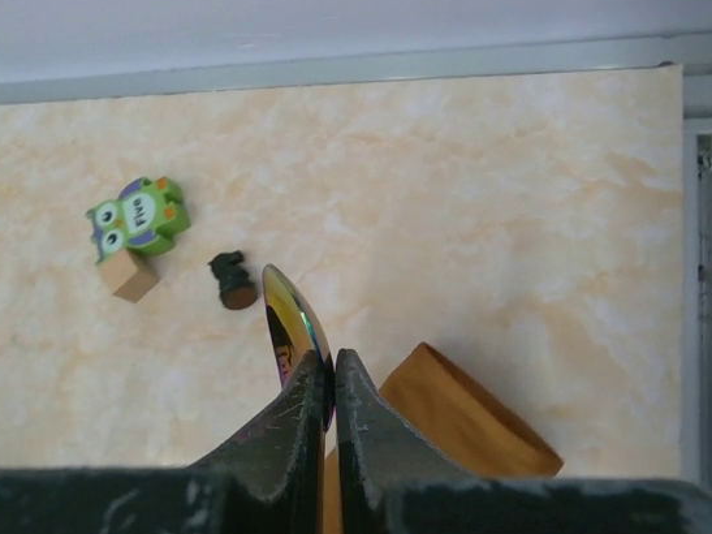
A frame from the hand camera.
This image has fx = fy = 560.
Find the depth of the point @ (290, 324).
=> Approximately 15.6 centimetres.
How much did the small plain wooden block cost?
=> Can't tell from the photo.
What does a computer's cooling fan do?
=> It moves air through the computer to carry heat away from its parts.
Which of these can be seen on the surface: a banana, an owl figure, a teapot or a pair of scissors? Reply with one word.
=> Owl
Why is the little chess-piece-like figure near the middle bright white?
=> It isn't white; it's black.
